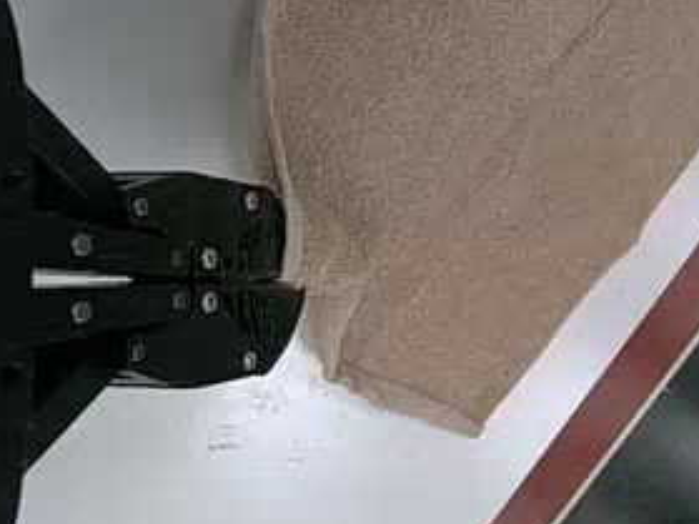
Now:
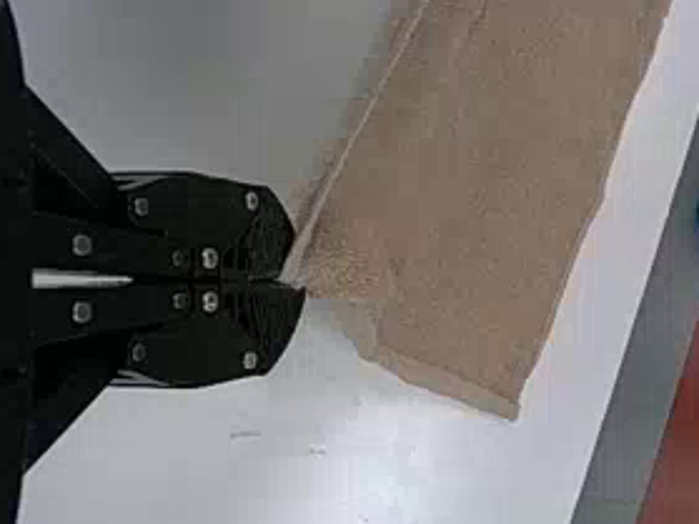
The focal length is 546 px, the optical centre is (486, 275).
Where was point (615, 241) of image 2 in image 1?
[639, 271]
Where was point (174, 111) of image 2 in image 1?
[205, 113]
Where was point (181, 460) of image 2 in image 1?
[155, 475]
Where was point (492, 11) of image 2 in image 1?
[614, 22]
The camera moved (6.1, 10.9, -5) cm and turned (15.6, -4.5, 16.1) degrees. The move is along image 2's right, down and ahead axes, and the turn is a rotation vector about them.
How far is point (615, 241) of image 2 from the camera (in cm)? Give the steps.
Same point in image 1: (639, 271)
Lens distortion: small
With the camera's turn undone = (639, 271) rotated by (-15.6, 4.5, -16.1) degrees = (704, 371)
Parallax in y = 371 - 241 = 130 px
Pixels from centre = 371 - 275 = 96 px
Depth = (focal length * move down - pixels from centre * move ahead) / parallax = (546 * 10.9 - 96 * (-5)) / 130 = (5951.4 - (-480)) / 130 = 6431.4 / 130 = 49.5 cm
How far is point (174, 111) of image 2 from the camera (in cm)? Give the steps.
Same point in image 1: (205, 113)
Lens distortion: small
With the camera's turn undone = (205, 113) rotated by (-15.6, 4.5, -16.1) degrees = (251, 340)
Parallax in y = 340 - 111 = 229 px
Pixels from centre = 340 - 275 = 65 px
Depth = (focal length * move down - pixels from centre * move ahead) / parallax = (546 * 10.9 - 65 * (-5)) / 229 = (5951.4 - (-325)) / 229 = 6276.4 / 229 = 27.4 cm
